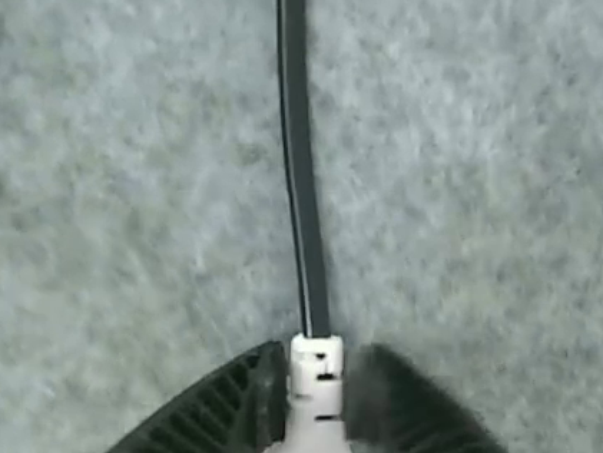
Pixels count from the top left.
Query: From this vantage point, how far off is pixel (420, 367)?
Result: 138 millimetres
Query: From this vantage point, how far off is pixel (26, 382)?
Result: 123 millimetres
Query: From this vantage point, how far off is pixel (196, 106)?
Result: 129 millimetres
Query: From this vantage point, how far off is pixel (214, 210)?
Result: 130 millimetres
